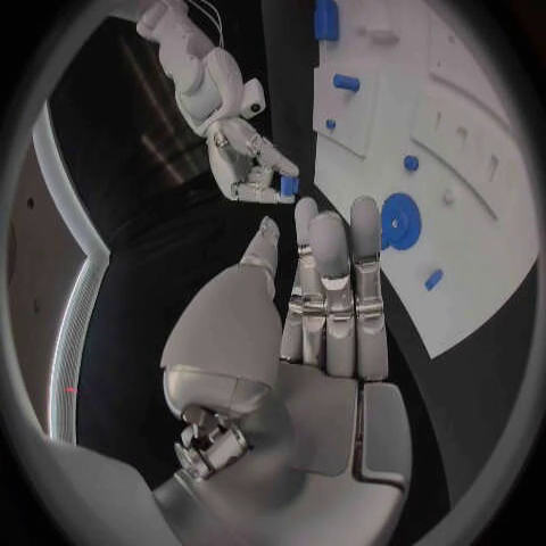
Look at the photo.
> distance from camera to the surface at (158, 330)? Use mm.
672
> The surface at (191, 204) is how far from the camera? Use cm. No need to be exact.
127
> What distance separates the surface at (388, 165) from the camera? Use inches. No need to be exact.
6
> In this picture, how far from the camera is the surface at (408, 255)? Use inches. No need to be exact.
6
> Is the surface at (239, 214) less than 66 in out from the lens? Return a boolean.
true
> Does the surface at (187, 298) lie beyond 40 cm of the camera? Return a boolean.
true
